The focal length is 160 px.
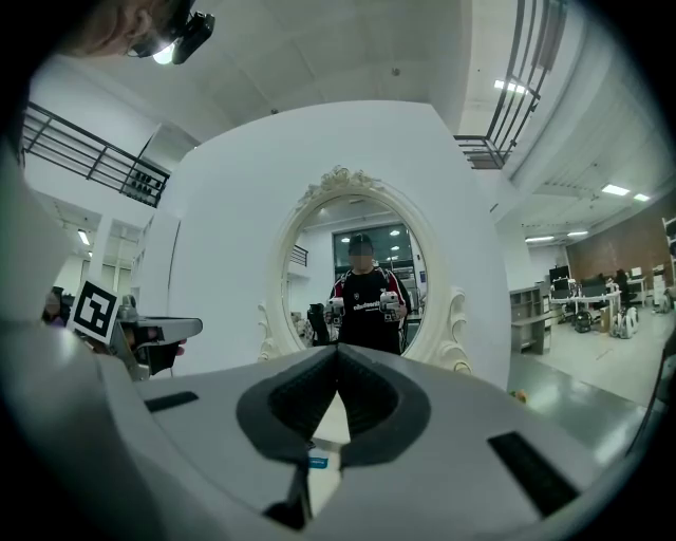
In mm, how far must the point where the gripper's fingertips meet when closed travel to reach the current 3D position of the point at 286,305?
453

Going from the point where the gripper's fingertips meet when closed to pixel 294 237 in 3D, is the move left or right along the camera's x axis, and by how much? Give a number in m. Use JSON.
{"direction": "left", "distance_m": 0.148}

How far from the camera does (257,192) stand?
62.8 cm

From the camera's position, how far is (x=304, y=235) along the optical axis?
548 millimetres

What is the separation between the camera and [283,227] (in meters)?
0.529

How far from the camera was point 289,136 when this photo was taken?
2.160 feet

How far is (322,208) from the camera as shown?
20.76 inches

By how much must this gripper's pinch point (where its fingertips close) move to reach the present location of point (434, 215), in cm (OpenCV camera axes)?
(27.3, -20.1, 28.5)

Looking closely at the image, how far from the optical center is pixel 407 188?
16.68 inches

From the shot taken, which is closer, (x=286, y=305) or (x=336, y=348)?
(x=336, y=348)

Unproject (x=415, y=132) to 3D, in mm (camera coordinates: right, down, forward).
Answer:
(299, -527, 472)

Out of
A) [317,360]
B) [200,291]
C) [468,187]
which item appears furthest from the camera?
[200,291]

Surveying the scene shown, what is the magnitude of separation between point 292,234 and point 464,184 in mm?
596

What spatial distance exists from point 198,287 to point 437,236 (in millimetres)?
1078

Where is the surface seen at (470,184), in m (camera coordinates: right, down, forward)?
(0.424, -0.270, 0.390)

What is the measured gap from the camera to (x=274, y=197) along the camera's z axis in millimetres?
584

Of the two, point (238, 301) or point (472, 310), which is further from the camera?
point (238, 301)

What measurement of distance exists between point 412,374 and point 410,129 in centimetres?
77.3

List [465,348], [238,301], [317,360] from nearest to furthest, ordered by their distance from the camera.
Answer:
1. [317,360]
2. [465,348]
3. [238,301]

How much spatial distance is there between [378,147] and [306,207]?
1.136 ft

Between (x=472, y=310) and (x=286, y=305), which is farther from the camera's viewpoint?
(x=286, y=305)

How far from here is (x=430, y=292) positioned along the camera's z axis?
0.369 m

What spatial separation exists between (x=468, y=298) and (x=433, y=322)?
11.2cm

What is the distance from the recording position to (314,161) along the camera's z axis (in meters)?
0.557

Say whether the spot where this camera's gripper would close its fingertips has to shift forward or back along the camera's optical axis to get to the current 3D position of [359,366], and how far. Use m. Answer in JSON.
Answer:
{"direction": "back", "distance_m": 0.028}

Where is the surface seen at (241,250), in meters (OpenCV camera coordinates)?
(-0.401, -0.072, 0.597)

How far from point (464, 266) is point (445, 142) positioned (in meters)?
0.484
